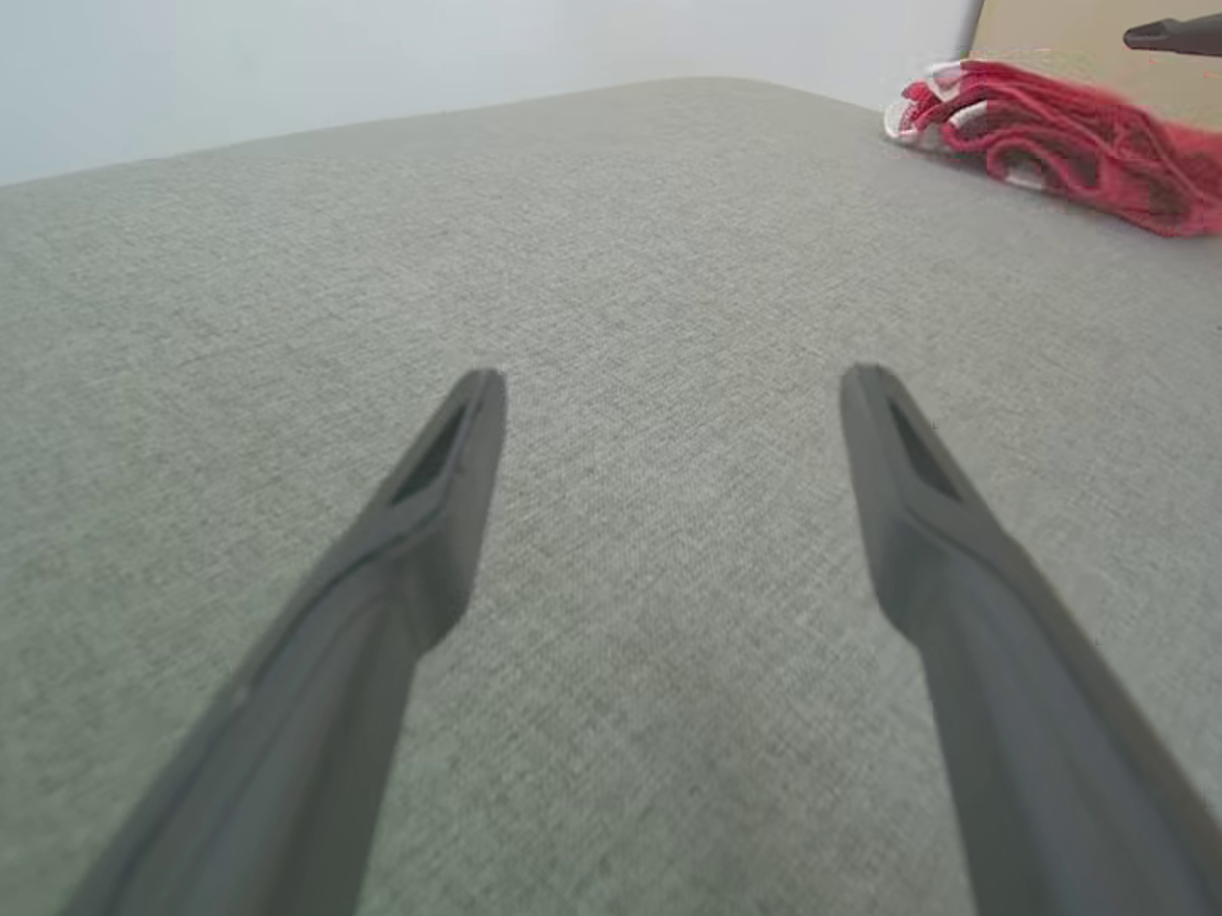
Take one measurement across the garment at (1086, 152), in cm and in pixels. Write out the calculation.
Real span: about 5.5 cm
Endpoints: (1074, 203), (1102, 90)
Span in pixels = sqrt((1102 - 1074)^2 + (203 - 90)^2) = 116 px
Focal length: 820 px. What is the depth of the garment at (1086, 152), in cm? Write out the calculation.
Depth = focal length * real span / span in pixels = 820 * 5.5 / 116 = 38.9 cm
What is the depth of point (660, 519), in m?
0.157
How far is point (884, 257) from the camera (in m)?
0.287
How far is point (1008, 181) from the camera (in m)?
0.404
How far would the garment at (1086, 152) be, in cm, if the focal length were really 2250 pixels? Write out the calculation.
Depth = focal length * real span / span in pixels = 2250 * 5.5 / 116 = 106.7 cm
